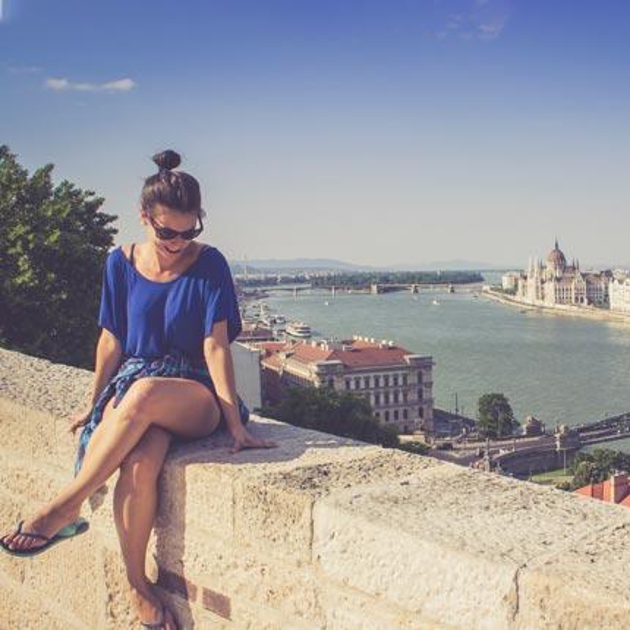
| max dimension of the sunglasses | 13 cm. |
